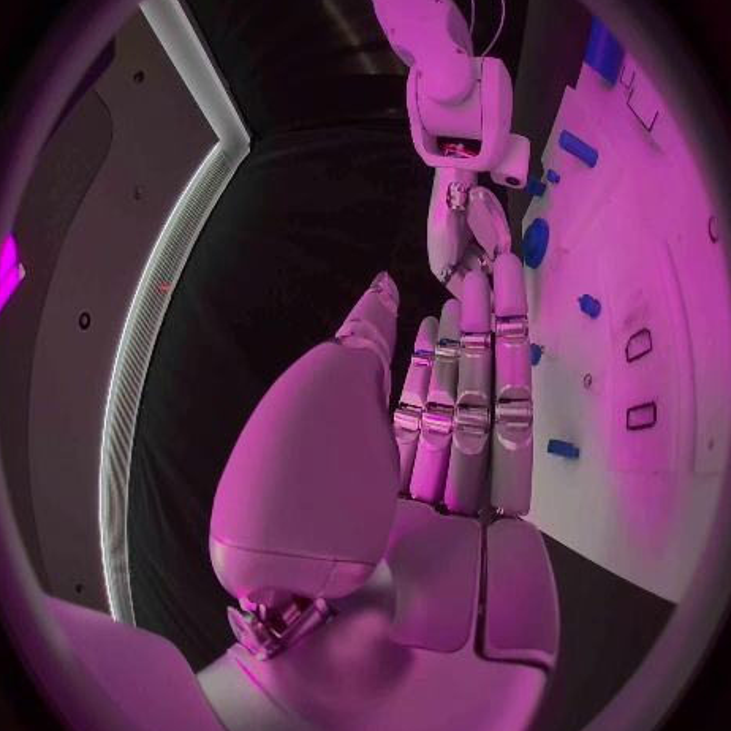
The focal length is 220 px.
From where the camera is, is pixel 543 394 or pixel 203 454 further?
pixel 203 454

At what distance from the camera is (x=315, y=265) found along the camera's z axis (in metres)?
0.729

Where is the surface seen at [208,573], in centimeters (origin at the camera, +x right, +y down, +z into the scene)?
(-64.6, 67.5, 57.4)

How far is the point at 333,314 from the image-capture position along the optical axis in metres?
0.670

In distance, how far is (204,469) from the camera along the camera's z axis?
0.671m

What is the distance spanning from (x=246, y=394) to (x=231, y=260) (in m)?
0.561

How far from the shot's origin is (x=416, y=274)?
2.086 feet

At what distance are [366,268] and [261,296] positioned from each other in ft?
1.347

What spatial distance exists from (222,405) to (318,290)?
50.2 cm

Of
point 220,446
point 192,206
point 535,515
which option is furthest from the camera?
point 192,206

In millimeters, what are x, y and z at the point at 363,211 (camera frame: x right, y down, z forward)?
(-10, -466, 737)

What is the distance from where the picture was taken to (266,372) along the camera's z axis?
68.5 centimetres

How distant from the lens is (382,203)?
72.7 cm

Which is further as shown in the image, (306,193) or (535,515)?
(306,193)

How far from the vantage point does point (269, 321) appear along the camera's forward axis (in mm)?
725

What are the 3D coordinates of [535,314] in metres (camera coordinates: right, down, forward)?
(0.232, -0.057, 0.237)

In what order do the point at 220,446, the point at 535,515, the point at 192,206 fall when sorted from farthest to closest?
1. the point at 192,206
2. the point at 220,446
3. the point at 535,515

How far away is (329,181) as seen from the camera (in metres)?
0.819

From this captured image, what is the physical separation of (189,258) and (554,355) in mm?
1633

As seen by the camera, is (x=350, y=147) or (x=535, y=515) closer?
(x=535, y=515)

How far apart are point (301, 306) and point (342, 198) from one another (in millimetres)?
407

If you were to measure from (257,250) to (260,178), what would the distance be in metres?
0.517

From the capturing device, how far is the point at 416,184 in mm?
715
